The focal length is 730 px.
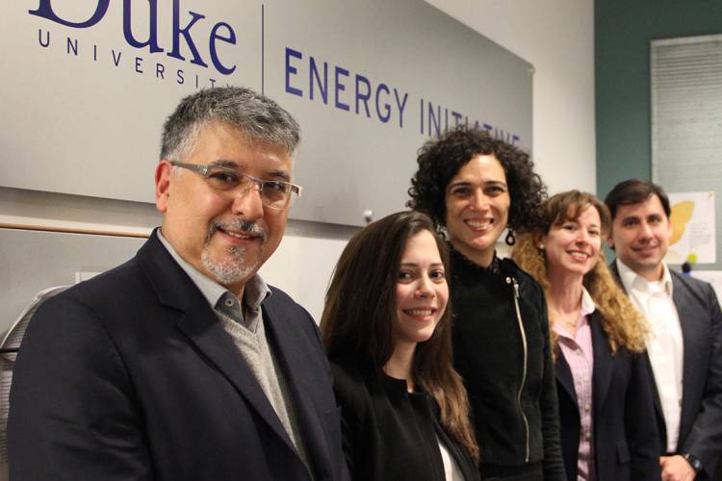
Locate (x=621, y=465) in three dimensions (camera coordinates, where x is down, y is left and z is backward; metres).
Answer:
(0.70, -0.81, -2.27)

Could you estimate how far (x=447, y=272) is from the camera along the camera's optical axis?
72.5 inches

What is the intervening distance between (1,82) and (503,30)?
2250mm

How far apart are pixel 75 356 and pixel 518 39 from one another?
2.66m

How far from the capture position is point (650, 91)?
3924 millimetres

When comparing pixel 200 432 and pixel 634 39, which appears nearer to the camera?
pixel 200 432

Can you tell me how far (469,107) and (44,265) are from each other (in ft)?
5.80

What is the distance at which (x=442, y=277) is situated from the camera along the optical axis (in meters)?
1.70

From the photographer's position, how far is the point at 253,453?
1059 mm

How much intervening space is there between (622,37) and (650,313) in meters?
1.91

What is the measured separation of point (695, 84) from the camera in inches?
150

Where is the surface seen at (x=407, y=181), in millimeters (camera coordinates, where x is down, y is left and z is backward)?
(-191, -151, -2357)

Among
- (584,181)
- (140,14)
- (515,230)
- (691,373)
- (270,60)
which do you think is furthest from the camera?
(584,181)

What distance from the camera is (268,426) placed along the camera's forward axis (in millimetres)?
1092

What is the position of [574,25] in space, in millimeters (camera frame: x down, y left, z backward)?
(-1114, -1104, -3779)

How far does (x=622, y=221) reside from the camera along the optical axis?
2799mm

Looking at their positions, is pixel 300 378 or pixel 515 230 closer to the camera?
pixel 300 378

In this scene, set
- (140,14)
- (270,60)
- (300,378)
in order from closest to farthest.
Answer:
(300,378) → (140,14) → (270,60)

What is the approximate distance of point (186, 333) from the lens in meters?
1.07

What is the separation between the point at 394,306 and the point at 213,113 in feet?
2.22

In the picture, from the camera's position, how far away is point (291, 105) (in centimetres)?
189

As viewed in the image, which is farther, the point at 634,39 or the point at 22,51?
the point at 634,39

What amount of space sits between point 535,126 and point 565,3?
807 mm
